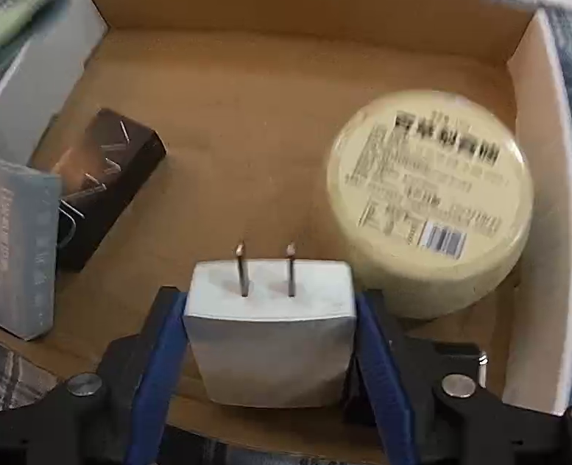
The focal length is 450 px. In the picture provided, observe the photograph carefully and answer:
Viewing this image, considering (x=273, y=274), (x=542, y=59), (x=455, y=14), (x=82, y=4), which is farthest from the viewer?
(x=82, y=4)

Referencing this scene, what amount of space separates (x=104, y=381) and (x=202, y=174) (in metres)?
0.125

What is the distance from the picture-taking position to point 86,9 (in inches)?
8.40

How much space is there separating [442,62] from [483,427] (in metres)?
0.180

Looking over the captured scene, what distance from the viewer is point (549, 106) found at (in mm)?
148

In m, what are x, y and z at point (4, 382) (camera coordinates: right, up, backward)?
(-0.126, -0.072, -0.169)

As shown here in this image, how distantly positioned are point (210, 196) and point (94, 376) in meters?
0.117

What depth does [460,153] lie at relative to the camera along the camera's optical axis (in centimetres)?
13.2

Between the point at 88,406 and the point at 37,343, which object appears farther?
the point at 37,343

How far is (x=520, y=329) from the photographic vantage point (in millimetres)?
148

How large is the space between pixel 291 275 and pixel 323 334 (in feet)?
0.057

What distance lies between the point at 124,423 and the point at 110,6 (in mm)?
227

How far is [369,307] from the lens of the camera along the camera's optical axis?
0.111 meters

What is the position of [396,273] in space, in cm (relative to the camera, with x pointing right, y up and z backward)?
(3.1, -1.2, -12.4)

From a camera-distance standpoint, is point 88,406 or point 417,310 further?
point 417,310

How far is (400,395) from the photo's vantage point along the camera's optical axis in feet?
0.270

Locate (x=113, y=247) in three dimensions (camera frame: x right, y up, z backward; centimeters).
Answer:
(-7.4, -0.8, -18.4)

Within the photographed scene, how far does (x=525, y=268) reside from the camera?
15.5 cm

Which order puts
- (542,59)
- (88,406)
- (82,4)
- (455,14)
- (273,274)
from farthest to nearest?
1. (82,4)
2. (455,14)
3. (542,59)
4. (273,274)
5. (88,406)

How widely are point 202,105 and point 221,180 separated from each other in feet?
0.140

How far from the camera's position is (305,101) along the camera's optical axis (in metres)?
0.201

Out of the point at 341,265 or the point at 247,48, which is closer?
the point at 341,265

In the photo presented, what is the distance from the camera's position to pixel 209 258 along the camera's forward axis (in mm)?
179
